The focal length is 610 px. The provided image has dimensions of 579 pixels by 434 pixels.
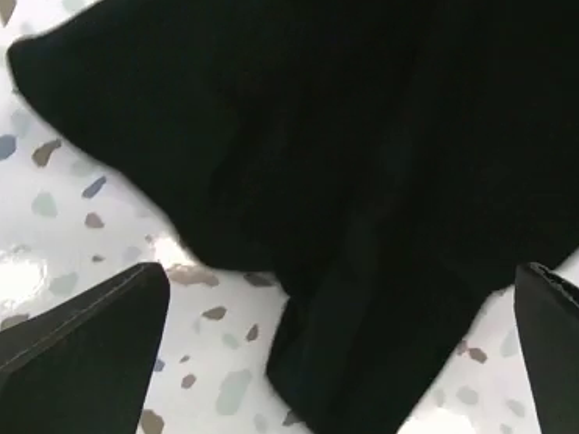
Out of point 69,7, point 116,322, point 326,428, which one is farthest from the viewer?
point 69,7

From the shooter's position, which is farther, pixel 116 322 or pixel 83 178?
pixel 83 178

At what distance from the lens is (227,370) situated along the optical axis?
36.3 cm

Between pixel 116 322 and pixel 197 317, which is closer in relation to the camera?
pixel 116 322

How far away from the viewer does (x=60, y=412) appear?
0.342 ft

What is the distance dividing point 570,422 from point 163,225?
29.6 cm

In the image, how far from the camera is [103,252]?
364 mm

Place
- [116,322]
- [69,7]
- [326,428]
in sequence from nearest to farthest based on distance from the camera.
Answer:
[116,322] → [326,428] → [69,7]

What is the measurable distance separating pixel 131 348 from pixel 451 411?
0.300 m

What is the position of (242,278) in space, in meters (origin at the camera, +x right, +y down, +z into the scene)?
(-0.027, 0.037, 0.375)

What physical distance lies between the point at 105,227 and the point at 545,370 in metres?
0.293

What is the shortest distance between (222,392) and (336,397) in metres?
0.066

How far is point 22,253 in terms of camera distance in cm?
35.6

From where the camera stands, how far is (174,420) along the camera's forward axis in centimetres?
35.3

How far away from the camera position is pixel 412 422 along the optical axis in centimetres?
37.7

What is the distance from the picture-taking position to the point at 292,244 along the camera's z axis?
351 millimetres

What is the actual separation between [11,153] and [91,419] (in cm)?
28.7

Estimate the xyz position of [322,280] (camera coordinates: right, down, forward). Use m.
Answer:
(0.019, 0.036, 0.353)

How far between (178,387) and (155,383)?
0.042 ft

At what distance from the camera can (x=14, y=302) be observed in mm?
350

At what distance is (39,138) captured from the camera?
370 millimetres

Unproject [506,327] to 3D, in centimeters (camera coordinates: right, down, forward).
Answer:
(14.7, 7.5, 40.2)
